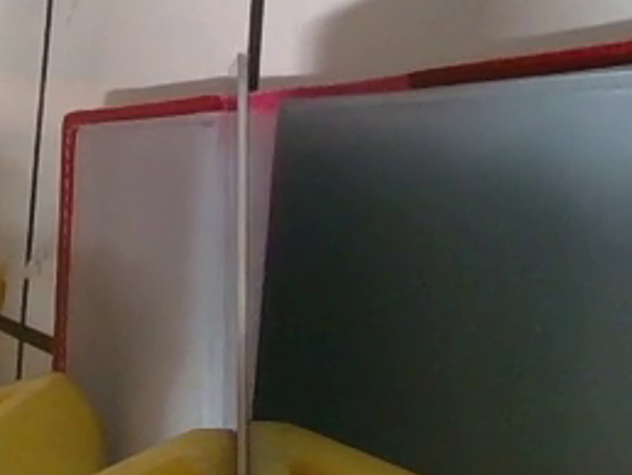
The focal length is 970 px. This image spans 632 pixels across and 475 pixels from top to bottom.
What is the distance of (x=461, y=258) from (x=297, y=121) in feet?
0.108

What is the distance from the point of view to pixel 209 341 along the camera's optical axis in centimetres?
13.3

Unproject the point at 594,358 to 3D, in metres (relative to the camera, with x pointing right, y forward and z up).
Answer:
(0.022, 0.080, -0.009)

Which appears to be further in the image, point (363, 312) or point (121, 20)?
point (121, 20)

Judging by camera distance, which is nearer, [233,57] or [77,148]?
[233,57]

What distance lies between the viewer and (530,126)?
8.6cm

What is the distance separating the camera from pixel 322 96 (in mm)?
121

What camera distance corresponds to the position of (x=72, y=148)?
7.02 inches

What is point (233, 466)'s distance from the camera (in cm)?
8.4

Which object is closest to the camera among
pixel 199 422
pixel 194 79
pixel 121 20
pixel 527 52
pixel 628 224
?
pixel 628 224

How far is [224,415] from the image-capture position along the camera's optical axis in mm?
130

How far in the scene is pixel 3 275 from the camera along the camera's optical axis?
0.246 m

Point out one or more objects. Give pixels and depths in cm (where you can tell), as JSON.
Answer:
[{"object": "grey-blue pocket", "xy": [515, 263], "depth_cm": 8.7}, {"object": "clear pocket", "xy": [148, 263]}]

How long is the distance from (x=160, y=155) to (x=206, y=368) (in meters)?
0.035

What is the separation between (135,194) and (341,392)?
0.062 meters

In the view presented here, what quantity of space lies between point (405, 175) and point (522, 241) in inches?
0.69

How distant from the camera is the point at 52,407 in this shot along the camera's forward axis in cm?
15.1

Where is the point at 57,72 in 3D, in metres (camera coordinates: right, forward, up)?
(-0.061, 0.223, 0.039)
